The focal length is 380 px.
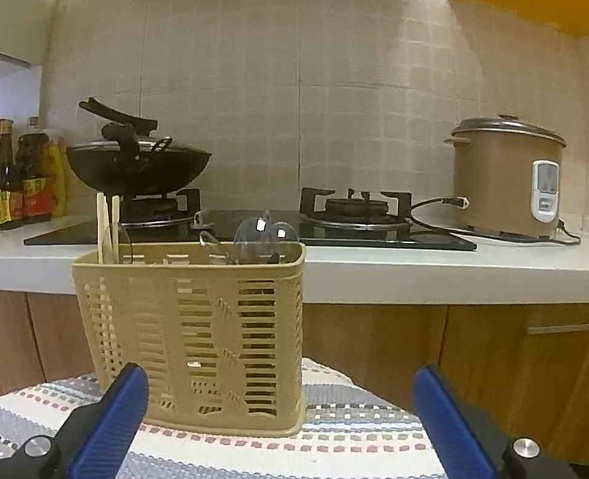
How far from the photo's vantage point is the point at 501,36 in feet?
3.012

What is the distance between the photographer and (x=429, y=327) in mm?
458

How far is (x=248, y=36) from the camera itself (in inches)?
36.80

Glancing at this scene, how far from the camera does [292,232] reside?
0.311m

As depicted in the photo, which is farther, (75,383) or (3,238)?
(3,238)

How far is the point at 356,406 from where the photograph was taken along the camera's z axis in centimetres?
31.1

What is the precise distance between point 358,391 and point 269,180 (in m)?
0.744

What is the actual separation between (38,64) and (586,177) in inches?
72.16

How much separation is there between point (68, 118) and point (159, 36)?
375 mm

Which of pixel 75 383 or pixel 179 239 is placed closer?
pixel 75 383

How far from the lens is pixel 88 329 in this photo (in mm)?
275

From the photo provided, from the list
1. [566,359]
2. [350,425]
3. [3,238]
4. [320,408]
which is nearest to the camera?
[350,425]

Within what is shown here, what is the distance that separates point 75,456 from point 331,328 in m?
0.416

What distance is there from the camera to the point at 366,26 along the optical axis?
3.041ft

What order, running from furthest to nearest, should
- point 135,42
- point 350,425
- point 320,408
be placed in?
point 135,42 > point 320,408 > point 350,425

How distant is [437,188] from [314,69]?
1.543 ft

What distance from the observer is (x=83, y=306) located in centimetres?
27.0

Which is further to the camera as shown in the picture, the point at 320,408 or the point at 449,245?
the point at 449,245

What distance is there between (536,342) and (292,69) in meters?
0.864

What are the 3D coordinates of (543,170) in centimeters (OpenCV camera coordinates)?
(49.8, -14.9, 62.5)

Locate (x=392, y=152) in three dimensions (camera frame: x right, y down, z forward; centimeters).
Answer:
(26.8, -24.2, 98.7)

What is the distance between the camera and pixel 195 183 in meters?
1.004

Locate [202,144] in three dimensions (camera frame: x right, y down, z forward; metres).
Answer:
(-0.249, -0.265, 0.987)
